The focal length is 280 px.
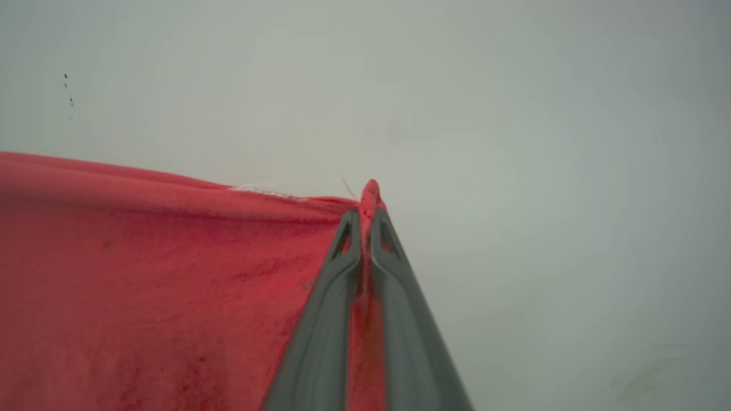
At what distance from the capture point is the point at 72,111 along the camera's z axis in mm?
306

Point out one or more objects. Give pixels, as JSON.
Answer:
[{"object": "garment", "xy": [142, 274]}]

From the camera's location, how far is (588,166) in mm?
281

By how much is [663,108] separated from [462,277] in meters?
0.269

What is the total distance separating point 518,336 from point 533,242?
0.376 feet

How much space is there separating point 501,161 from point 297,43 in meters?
0.241

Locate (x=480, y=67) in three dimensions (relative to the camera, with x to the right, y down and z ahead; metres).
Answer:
(0.116, -0.134, 0.275)

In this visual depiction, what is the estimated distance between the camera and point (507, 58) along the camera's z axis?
0.273 meters

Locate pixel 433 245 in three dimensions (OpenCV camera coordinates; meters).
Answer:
(0.076, 0.047, 0.304)

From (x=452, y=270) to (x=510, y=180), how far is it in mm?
114

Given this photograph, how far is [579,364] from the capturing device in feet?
1.054

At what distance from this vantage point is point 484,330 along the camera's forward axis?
12.56 inches

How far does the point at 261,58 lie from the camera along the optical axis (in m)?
0.285

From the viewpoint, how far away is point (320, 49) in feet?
0.922

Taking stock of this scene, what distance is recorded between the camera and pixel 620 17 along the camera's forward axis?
27.1 cm
